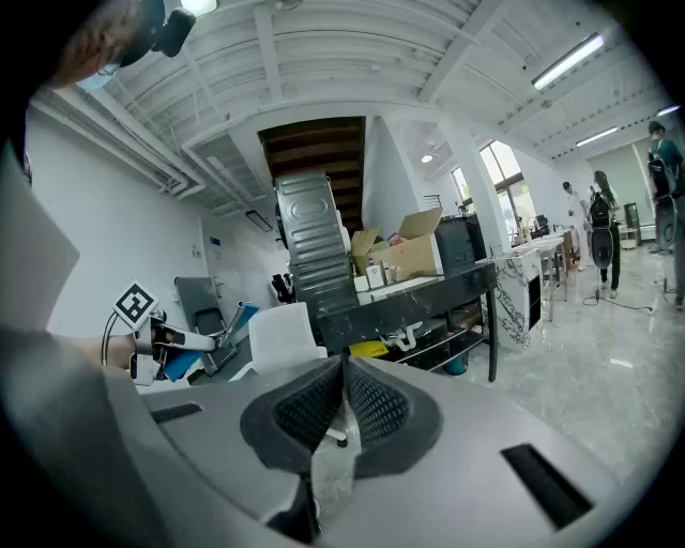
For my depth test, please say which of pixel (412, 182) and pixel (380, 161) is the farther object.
pixel (380, 161)
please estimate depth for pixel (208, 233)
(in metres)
2.23
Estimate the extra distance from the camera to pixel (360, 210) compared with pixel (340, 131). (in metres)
1.17
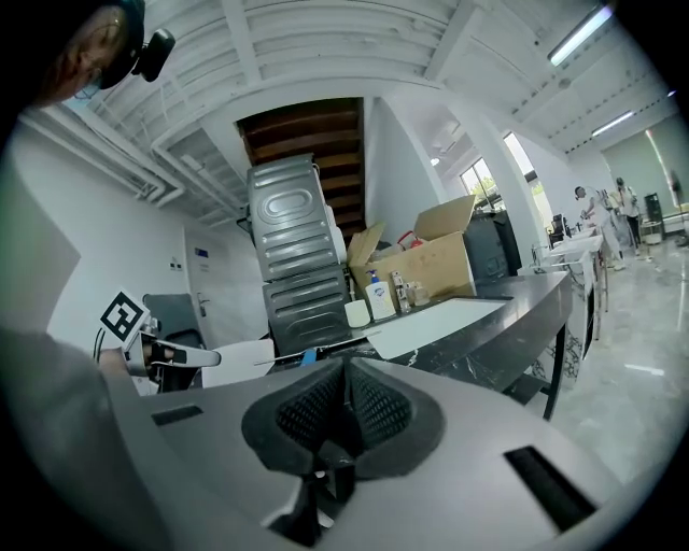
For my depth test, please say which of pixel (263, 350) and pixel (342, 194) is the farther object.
pixel (342, 194)
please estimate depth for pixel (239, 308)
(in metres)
2.88
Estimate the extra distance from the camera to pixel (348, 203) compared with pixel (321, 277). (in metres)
1.23
